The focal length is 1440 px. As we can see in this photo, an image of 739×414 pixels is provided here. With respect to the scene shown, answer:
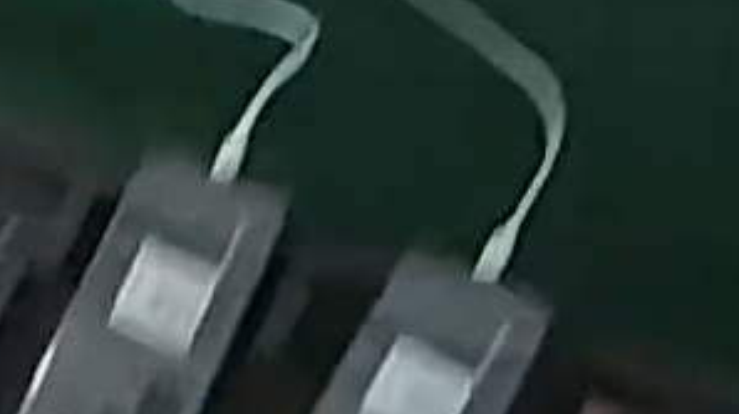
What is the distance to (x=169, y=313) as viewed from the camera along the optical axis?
67.0 centimetres

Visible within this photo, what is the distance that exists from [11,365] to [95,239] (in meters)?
0.073

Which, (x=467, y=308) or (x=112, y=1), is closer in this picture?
(x=467, y=308)

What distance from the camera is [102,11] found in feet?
2.786

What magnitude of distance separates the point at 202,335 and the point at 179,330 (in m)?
0.011

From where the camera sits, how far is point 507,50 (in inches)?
29.83

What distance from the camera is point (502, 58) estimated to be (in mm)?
755

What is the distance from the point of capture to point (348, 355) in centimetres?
67.2

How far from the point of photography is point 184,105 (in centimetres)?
83.9

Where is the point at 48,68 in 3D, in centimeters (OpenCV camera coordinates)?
(-19.3, -8.4, 85.5)

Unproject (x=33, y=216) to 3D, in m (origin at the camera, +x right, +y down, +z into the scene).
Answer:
(-0.165, 0.005, 0.698)

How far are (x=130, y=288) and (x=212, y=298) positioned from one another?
0.129ft

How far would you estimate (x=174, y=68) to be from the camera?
84.0 centimetres

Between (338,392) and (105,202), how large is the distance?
0.148 meters

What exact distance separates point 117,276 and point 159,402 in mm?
67

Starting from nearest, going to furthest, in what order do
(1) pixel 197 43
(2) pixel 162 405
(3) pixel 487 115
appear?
(2) pixel 162 405 → (3) pixel 487 115 → (1) pixel 197 43

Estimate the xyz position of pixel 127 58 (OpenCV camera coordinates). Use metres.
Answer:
(-0.143, -0.088, 0.847)

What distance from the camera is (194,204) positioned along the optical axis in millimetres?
691

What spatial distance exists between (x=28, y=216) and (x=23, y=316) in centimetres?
5.2

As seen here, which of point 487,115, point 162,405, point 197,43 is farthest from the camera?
point 197,43

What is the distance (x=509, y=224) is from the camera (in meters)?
0.688

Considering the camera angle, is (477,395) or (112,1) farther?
(112,1)
